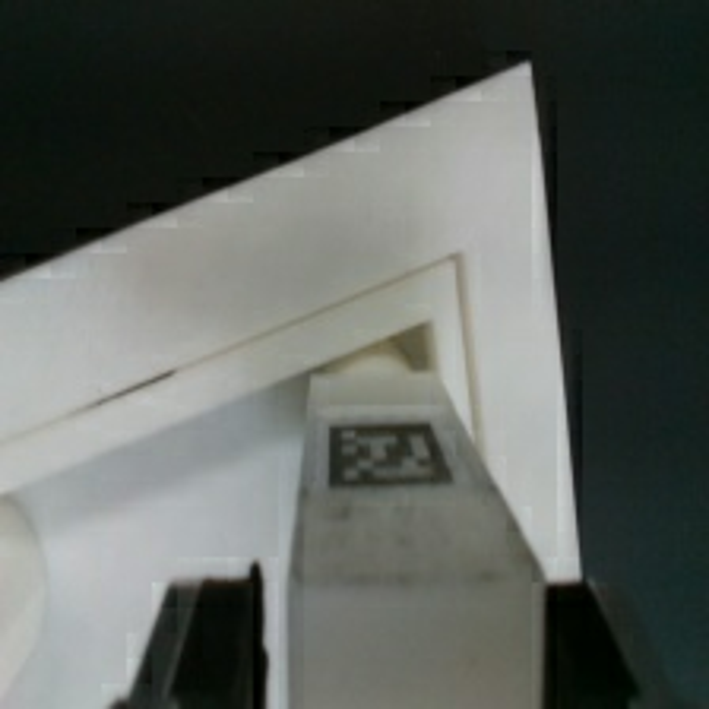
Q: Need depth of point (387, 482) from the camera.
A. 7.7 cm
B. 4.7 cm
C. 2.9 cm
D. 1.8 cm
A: A.
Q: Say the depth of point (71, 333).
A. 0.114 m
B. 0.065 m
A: A.
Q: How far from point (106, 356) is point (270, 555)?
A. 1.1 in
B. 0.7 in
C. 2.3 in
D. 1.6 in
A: C.
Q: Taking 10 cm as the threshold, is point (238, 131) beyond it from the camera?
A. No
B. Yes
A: B.
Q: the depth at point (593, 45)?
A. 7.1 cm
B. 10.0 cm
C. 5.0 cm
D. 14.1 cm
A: D.
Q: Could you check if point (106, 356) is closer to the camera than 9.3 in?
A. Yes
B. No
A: A.
